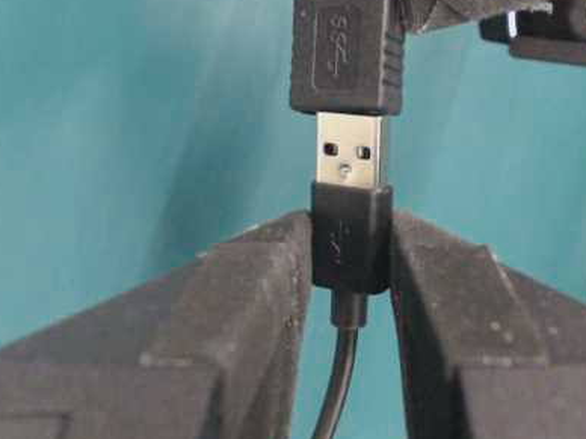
From the camera's viewpoint, the farther of the spot at pixel (x=280, y=148) and the spot at pixel (x=97, y=73) is the spot at pixel (x=280, y=148).
The spot at pixel (x=345, y=199) has a depth from the camera of 16.1 cm.
Looking through the camera, the spot at pixel (x=85, y=180) is about 24.7 cm away.
Relative to the camera, the spot at pixel (x=388, y=373) sits at a depth of 34.2 cm.
Comparing the spot at pixel (x=482, y=85) and the spot at pixel (x=225, y=92), the more distant object is the spot at pixel (x=482, y=85).
